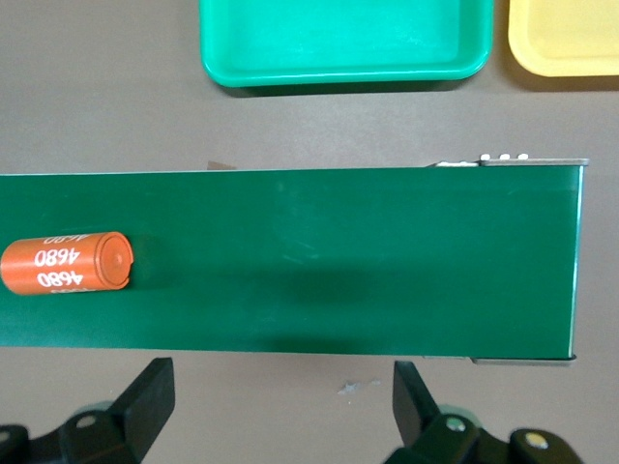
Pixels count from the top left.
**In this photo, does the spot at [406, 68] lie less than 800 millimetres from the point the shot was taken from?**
yes

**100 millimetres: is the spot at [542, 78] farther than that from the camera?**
yes

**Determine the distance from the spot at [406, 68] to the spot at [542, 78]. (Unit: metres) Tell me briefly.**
The spot at [406, 68] and the spot at [542, 78] sit about 0.125 metres from each other.

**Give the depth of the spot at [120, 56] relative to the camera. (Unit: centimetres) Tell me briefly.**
The spot at [120, 56] lies at roughly 36.6 centimetres from the camera.

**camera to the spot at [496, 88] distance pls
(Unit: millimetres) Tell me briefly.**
The distance between the lens and the spot at [496, 88] is 339 millimetres.

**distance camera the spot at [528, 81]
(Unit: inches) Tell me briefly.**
From where the picture was taken, the spot at [528, 81] is about 13.2 inches away.

